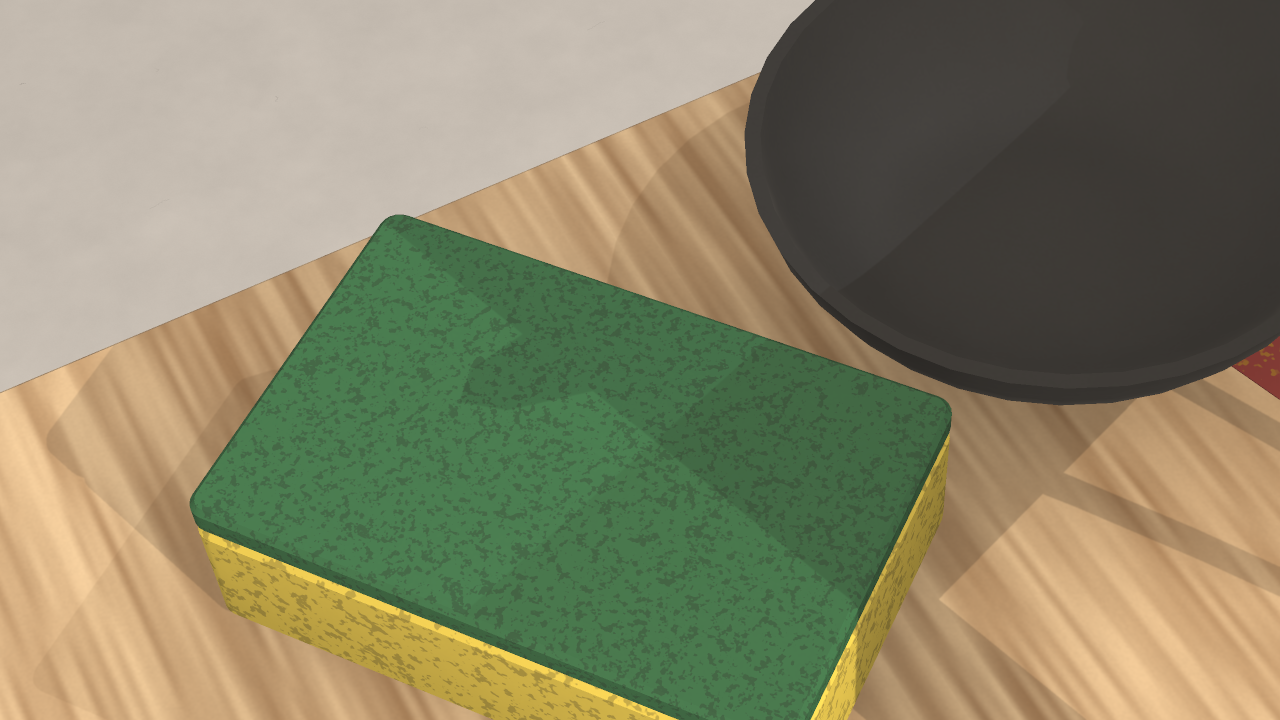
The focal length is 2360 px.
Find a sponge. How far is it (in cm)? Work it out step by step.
Pixel: (572, 496)
Endpoints: (257, 401), (894, 618)
Apparent size = √((894 - 257)² + (618 - 401)²) = 673 px
Actual size ≈ 11.4 cm
Depth = focal length × actual size / apparent size = 2360 × 11.4 / 673 = 40.0 cm
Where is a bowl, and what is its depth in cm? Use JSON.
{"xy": [1031, 186], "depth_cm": 46.1}
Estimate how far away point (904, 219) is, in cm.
45.8
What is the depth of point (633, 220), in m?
0.467
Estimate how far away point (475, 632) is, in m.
0.376
